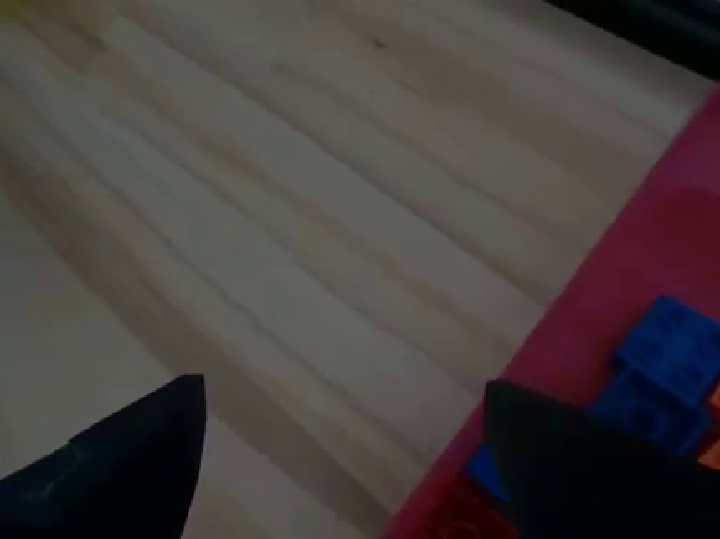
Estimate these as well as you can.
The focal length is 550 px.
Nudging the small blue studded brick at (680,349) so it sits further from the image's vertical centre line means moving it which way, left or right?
right
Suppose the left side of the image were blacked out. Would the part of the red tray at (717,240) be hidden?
no
